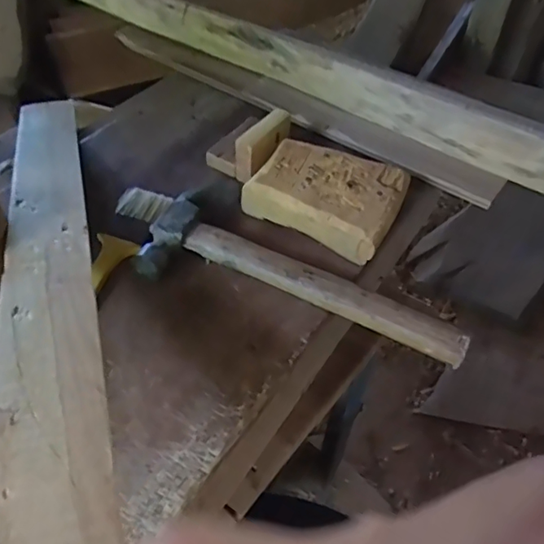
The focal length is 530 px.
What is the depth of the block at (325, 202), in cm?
50.9
